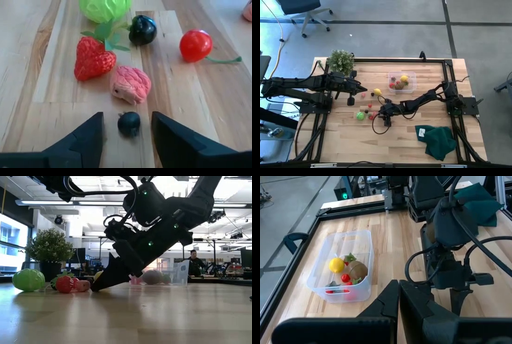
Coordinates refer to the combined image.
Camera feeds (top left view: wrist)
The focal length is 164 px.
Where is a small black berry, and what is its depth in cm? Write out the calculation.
Location: (129, 123)
Edge pixels: (117, 124), (140, 124)
Size in the image = 140 − 117 = 23 px
True size ≈ 1.4 cm
Distance = focal length × true size / size in the image = 164 × 1.4 / 23 = 10.0 cm
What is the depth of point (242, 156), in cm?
4.0
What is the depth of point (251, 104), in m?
0.12
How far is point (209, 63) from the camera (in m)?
0.14
